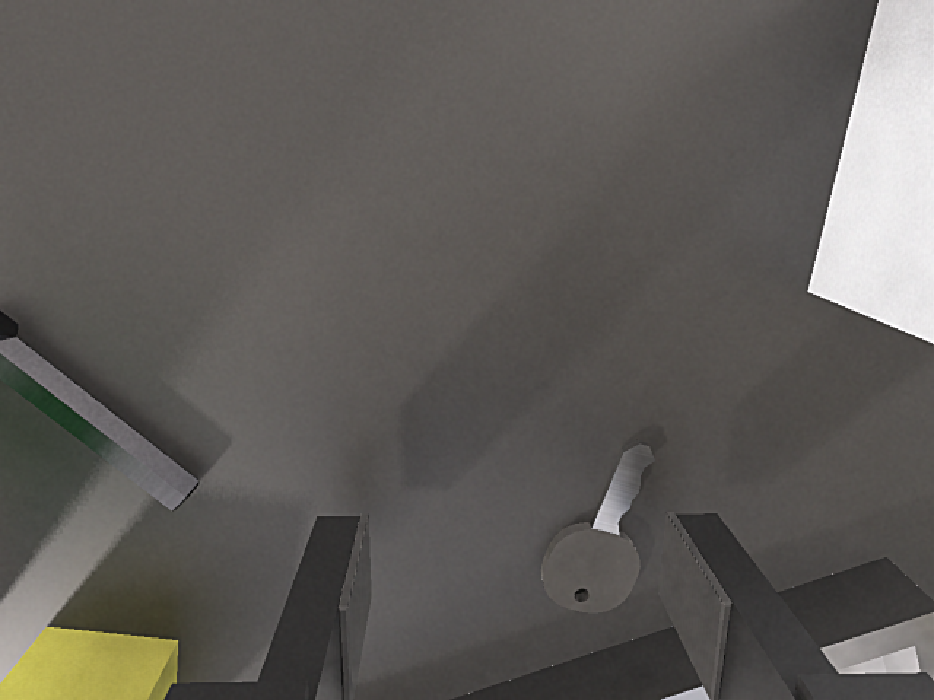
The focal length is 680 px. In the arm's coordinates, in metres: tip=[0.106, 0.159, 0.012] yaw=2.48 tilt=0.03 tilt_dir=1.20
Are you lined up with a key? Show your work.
Key: at (599, 544)
Going straight down, the gripper lands at: (510, 519)
Error right in the picture ≈ 0.021 m
Error up in the picture ≈ -0.005 m
Picture right, in the arm's axes = (cos(yaw), sin(yaw)) = (cos(2.48), sin(2.48)) = (-0.789, 0.614)
Picture up, in the arm's axes = (-sin(yaw), cos(yaw)) = (-0.614, -0.789)
Move = error right · picture right + error up · picture up = 0.021 · (-0.789, 0.614) + (-0.005) · (-0.614, -0.789) = (-0.013, 0.017) m
New position = tip + move = (0.106, 0.159) + (-0.013, 0.017) = (0.093, 0.176) m
Length of the move = √((-0.013)² + 0.017²) = 0.021 m
Lined up (within 0.02 m)? 0.021 ≥ 0.02, so no
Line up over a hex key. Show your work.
Hex key: at (91, 420)
Going straight down, the gripper lands at: (510, 519)
Error right in the picture ≈ -0.092 m
Error up in the picture ≈ 0.031 m
Picture right, in the arm's axes = (cos(yaw), sin(yaw)) = (cos(2.48), sin(2.48)) = (-0.789, 0.614)
Picture up, in the arm's axes = (-sin(yaw), cos(yaw)) = (-0.614, -0.789)
Move = error right · picture right + error up · picture up = -0.092 · (-0.789, 0.614) + 0.031 · (-0.614, -0.789) = (0.054, -0.081) m
New position = tip + move = (0.106, 0.159) + (0.054, -0.081) = (0.160, 0.078) m
Length of the move = √(0.054² + (-0.081)²) = 0.097 m
Lined up already (within 0.02 m)? 0.097 ≥ 0.02, so no
